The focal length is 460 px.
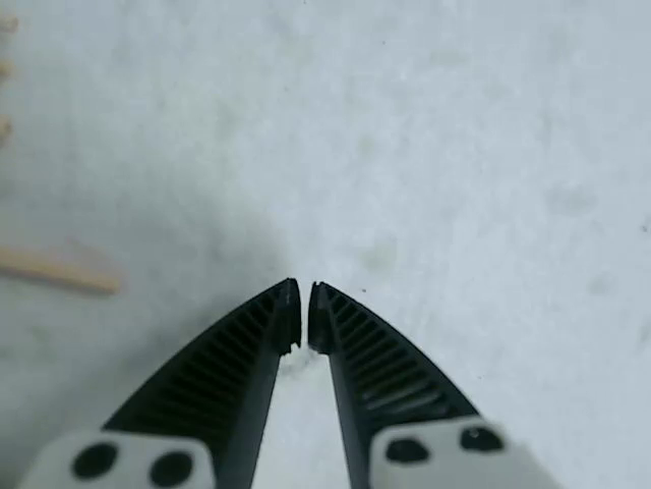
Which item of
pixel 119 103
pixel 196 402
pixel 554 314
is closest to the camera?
pixel 196 402

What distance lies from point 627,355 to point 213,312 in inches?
6.21

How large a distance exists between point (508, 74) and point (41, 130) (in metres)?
0.143

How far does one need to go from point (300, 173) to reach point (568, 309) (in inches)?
4.36

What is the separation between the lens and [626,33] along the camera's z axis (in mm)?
174

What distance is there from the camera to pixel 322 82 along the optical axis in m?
0.137

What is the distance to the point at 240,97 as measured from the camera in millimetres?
130

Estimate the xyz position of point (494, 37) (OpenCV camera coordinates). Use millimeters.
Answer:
(54, -70, 156)

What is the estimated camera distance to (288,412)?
5.35 inches

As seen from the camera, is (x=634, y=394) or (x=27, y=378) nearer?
(x=27, y=378)

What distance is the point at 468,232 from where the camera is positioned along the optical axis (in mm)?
155

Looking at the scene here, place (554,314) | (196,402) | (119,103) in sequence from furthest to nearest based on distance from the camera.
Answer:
(554,314) > (119,103) > (196,402)

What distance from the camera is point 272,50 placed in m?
0.132

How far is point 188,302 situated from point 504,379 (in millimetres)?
109

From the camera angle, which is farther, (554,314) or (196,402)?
(554,314)

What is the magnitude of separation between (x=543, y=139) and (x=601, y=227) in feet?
0.137

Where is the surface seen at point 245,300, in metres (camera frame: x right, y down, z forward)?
(-0.025, 0.016, 0.132)

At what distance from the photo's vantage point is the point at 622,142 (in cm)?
17.5

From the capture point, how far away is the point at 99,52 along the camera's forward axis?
0.119m

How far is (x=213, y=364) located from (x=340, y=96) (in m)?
0.086

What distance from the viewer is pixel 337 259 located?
14.0 cm

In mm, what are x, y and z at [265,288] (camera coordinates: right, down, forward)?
(-20, 13, 132)

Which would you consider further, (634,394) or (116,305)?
(634,394)
